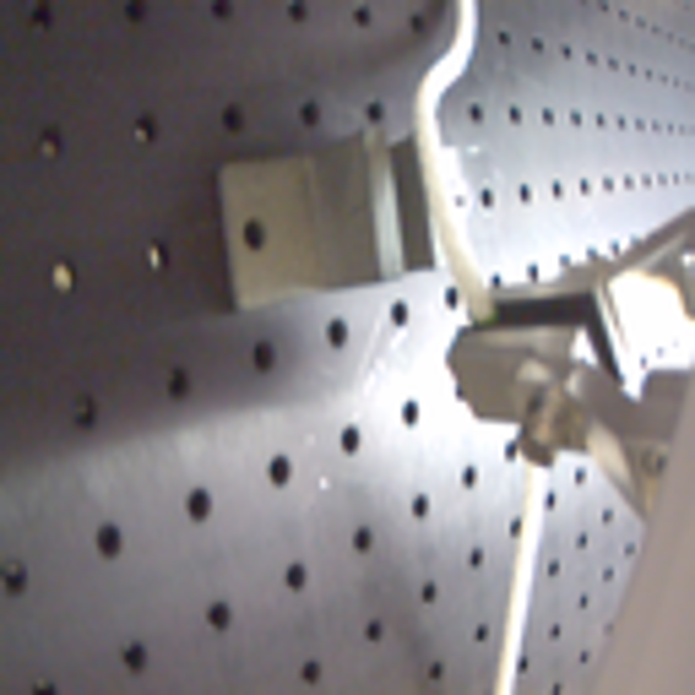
- Estimate how far from the lens the fixture at column 312, row 219 is. (in cm)
- ~15.7 centimetres
